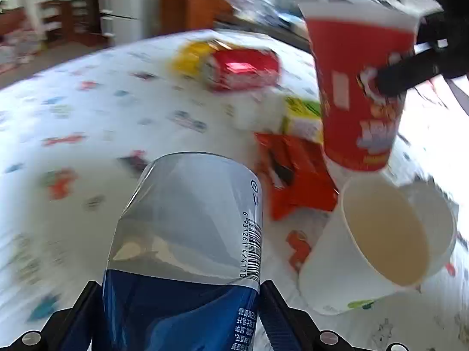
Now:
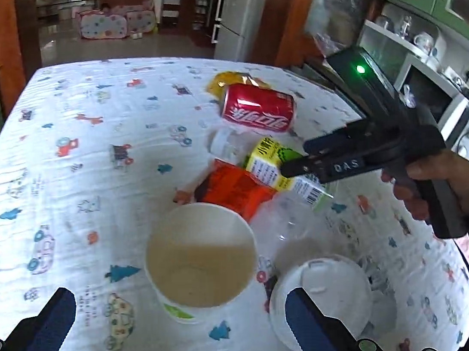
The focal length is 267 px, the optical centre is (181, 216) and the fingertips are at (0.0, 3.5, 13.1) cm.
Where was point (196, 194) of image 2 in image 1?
[278, 177]
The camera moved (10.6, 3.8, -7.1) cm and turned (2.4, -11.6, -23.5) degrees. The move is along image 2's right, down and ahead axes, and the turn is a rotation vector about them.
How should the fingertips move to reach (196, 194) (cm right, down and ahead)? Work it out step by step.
Match in image 1: (278, 177)
Lens distortion: small
With the camera's turn undone = (278, 177) rotated by (-2.4, 11.6, 23.5) degrees = (350, 242)
Parallax in x = 350 − 196 = 154 px
Pixels from centre = 350 − 181 = 169 px
Depth = (focal length × move right − pixels from centre × move ahead) ÷ parallax = (267 × 10.6 − 169 × (-7.1)) ÷ 154 = (2830.2 − (-1199.9)) ÷ 154 = 4030.1 ÷ 154 = 26.2 cm
Right of the camera = (x − centre x) × depth ÷ focal length = (196 − 181) × 26.2 ÷ 267 = 1.5 cm
Down from the camera = (y − centre y) × depth ÷ focal length = (194 − 216) × 26.2 ÷ 267 = -2.2 cm
Offset = (right, down, depth) − fingertips = (1.5, -2.2, 26.2) − (0.0, 3.5, 13.1) = (1.5, -5.7, 13.1) cm
Between the fingers? no
